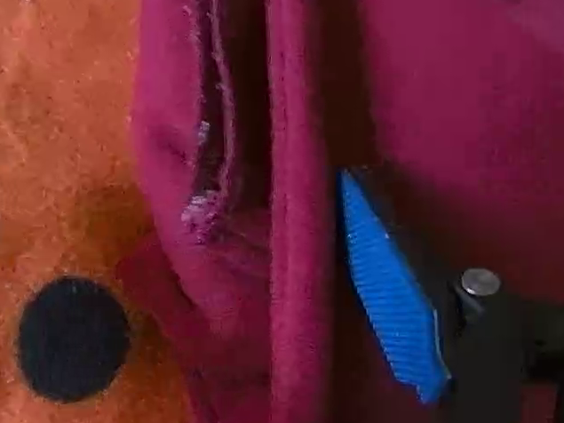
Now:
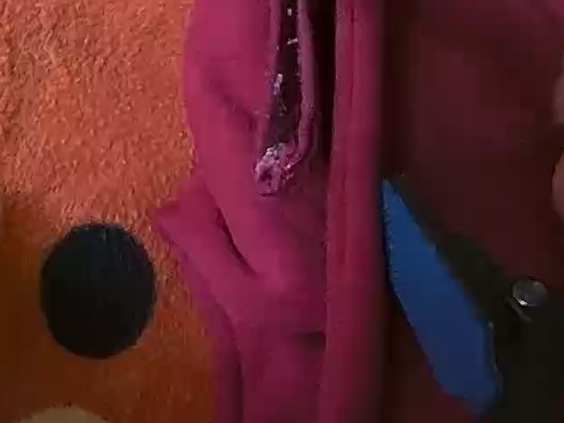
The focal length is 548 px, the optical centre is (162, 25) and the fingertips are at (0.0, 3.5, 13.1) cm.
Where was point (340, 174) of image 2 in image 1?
[281, 205]
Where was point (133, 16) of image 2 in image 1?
[84, 85]
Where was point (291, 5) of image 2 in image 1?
[213, 50]
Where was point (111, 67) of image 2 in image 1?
[67, 136]
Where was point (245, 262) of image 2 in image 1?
[195, 306]
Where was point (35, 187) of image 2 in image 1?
[6, 251]
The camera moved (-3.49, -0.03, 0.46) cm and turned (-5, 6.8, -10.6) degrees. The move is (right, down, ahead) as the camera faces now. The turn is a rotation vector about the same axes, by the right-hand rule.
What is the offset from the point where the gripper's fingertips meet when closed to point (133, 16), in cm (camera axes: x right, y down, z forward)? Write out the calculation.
Match in image 1: (84, 85)
Lens distortion: small
Without the rotation = (84, 85) rotated by (5, -6.8, 10.6) degrees = (11, 16)
Shift in x = 11 - 133 = -122 px
Pixels from centre = 11 - 162 = -151 px
Depth = (focal length * move right - pixels from centre * move ahead) / shift = (548 * (-3.49) - (-151) * 0.46) / (-122) = (-1912.52 - (-69.46)) / (-122) = -1843.06 / (-122) = 15.1 cm
Right of the camera = (x - centre x) * depth / focal length = (133 - 162) * 15.1 / 548 = -0.8 cm
Down from the camera = (y - centre y) * depth / focal length = (16 - 25) * 15.1 / 548 = -0.2 cm
Offset = (right, down, depth) - fingertips = (-0.8, -0.2, 15.1) - (0.0, 3.5, 13.1) = (-0.8, -3.7, 2.0) cm
Between the fingers? no
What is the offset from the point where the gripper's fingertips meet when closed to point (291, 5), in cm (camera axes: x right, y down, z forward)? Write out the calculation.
Match in image 1: (213, 50)
Lens distortion: small
Without the rotation = (213, 50) rotated by (5, -6.8, 10.6) degrees = (147, 5)
Shift in x = 147 - 291 = -144 px
Pixels from centre = 147 - 162 = -15 px
Depth = (focal length * move right - pixels from centre * move ahead) / shift = (548 * (-3.49) - (-15) * 0.46) / (-144) = (-1912.52 - (-6.9)) / (-144) = -1905.62 / (-144) = 13.2 cm
Right of the camera = (x - centre x) * depth / focal length = (291 - 162) * 13.2 / 548 = 3.1 cm
Down from the camera = (y - centre y) * depth / focal length = (5 - 25) * 13.2 / 548 = -0.5 cm
Offset = (right, down, depth) - fingertips = (3.1, -0.5, 13.2) - (0.0, 3.5, 13.1) = (3.1, -4.0, 0.1) cm
Between the fingers? no
